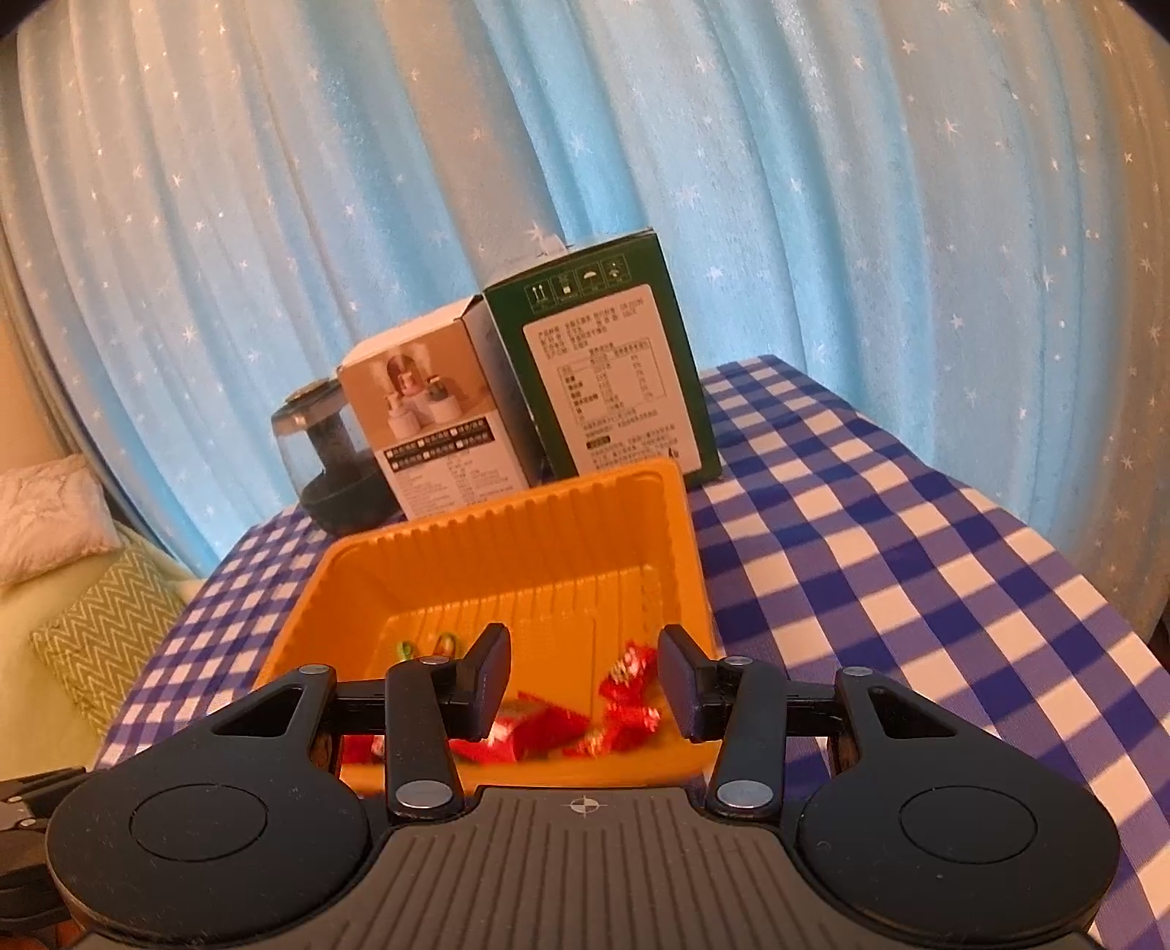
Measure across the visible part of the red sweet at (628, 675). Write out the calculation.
Actual size ≈ 3.5 cm
Edge pixels: (616, 703), (644, 644)
Size in pixels = sqrt((644 - 616)^2 + (703 - 644)^2) = 65 px
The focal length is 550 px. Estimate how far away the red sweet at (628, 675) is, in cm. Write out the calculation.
Depth = focal length * actual size / size in pixels = 550 * 3.5 / 65 = 29.6 cm
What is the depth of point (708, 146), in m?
0.522
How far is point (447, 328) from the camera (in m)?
0.443
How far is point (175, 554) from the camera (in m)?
1.203
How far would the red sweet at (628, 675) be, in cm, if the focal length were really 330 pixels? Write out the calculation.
Depth = focal length * actual size / size in pixels = 330 * 3.5 / 65 = 17.8 cm
